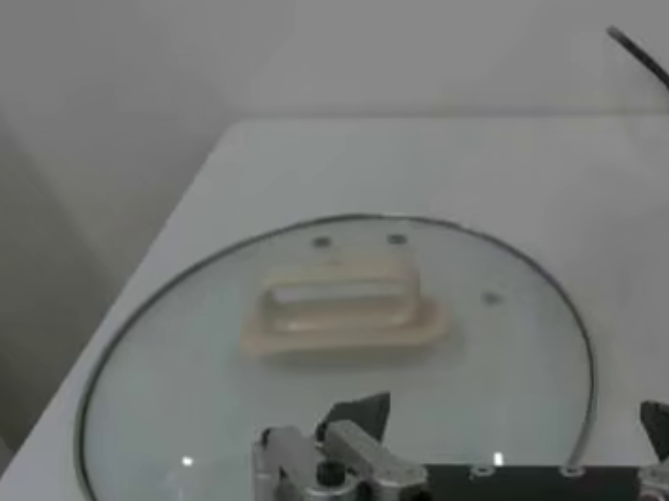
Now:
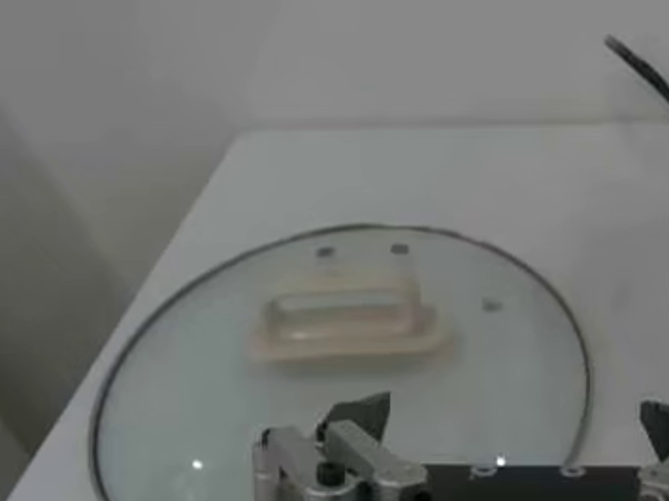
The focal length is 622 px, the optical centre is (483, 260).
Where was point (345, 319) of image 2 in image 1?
[343, 310]
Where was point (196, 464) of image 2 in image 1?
[187, 460]
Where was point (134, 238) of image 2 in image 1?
[123, 229]
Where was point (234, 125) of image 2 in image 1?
[227, 113]
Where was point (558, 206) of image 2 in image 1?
[559, 197]
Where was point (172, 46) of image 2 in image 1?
[163, 31]
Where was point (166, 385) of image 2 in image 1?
[156, 378]
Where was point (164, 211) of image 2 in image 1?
[154, 202]
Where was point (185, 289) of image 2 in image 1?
[176, 279]
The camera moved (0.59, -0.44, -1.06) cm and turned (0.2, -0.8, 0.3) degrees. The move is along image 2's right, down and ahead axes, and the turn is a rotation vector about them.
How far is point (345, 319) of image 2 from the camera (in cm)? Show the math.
Match in image 1: (343, 310)
Lens distortion: small
With the camera's turn undone = (343, 310) rotated by (-0.2, 0.8, -0.3) degrees = (352, 313)
Disparity in x = 352 - 345 = 7 px, too small to triangulate
Depth by eye ≈ 34.1 cm
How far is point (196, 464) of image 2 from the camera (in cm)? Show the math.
Match in image 1: (187, 460)
Lens distortion: small
With the camera's turn undone = (187, 460) rotated by (-0.2, 0.8, -0.3) degrees = (198, 463)
Disparity in x = 198 - 196 = 2 px, too small to triangulate
Depth by eye ≈ 31.3 cm
